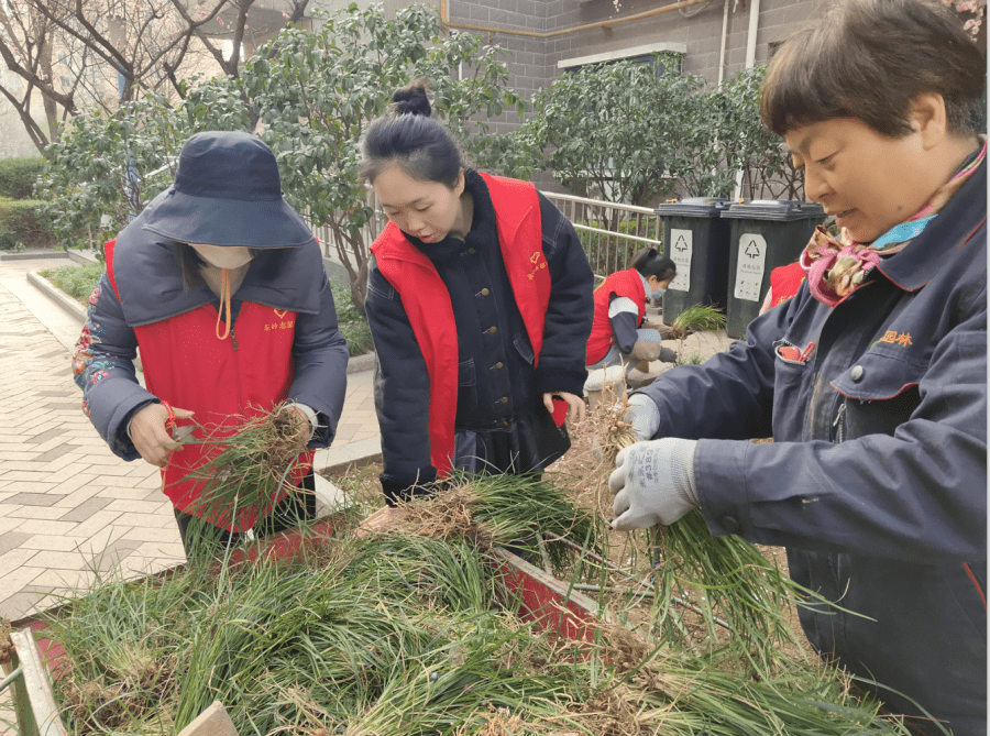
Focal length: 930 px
width of the clump of green grass seen at (249, 465) - 18 cm
the navy bucket hat seen at (226, 196) measured width - 31 cm
dist the navy bucket hat seen at (226, 196) to the clump of green grass seen at (249, 465) - 57 cm
